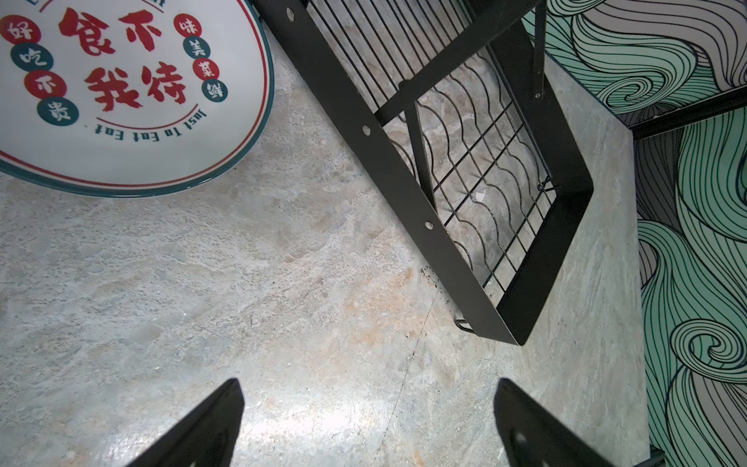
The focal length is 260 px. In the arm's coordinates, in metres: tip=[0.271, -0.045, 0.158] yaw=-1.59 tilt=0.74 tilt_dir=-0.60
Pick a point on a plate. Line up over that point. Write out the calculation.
Plate: pixel (138, 85)
Where the gripper would land: (287, 325)
Error right in the image ≈ -0.112 m
Error up in the image ≈ 0.168 m
Image right, in the arm's axes = (cos(yaw), sin(yaw)) = (cos(-1.59), sin(-1.59)) = (-0.019, -1.000)
Image up, in the arm's axes = (-sin(yaw), cos(yaw)) = (1.000, -0.019)
Move = error right × image right + error up × image up = -0.112 × (-0.019, -1.000) + 0.168 × (1.000, -0.019) = (0.170, 0.109) m
Goal = tip + move = (0.271, -0.045) + (0.170, 0.109) = (0.441, 0.064) m
Distance to move = √(0.170² + 0.109²) = 0.202 m
Lined up before the move (within 0.02 m)? 0.202 ≥ 0.02, so no
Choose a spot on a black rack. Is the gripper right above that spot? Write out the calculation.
Black rack: pixel (447, 151)
Where the gripper would land: (287, 325)
Error right in the image ≈ 0.188 m
Error up in the image ≈ 0.185 m
Image right, in the arm's axes = (cos(yaw), sin(yaw)) = (cos(-1.59), sin(-1.59)) = (-0.019, -1.000)
Image up, in the arm's axes = (-sin(yaw), cos(yaw)) = (1.000, -0.019)
Move = error right × image right + error up × image up = 0.188 × (-0.019, -1.000) + 0.185 × (1.000, -0.019) = (0.181, -0.192) m
Goal = tip + move = (0.271, -0.045) + (0.181, -0.192) = (0.452, -0.237) m
Distance to move = √(0.181² + (-0.192)²) = 0.264 m
Lined up (within 0.02 m)? 0.264 ≥ 0.02, so no
